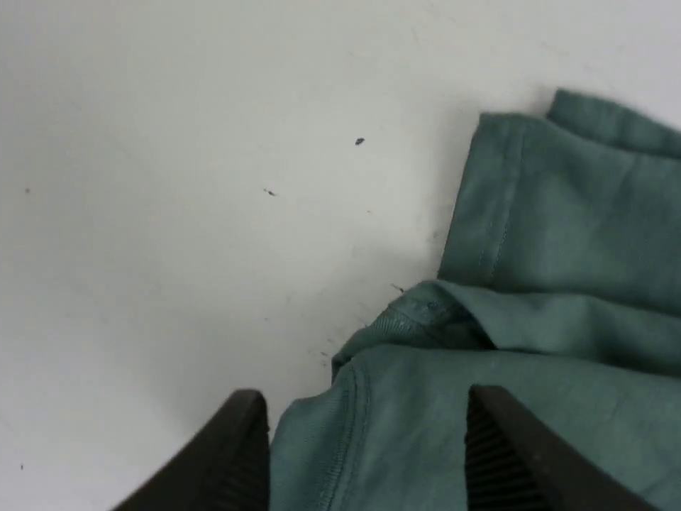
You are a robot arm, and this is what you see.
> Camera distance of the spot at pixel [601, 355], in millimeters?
About 234 mm.
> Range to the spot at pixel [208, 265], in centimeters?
It's roughly 30.2 cm from the lens.
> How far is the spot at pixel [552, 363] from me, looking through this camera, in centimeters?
Estimated at 22.8 cm.
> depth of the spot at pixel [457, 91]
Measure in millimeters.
The depth is 288 mm.
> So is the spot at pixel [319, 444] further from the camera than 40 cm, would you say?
No.
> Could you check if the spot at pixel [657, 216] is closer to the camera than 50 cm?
Yes.
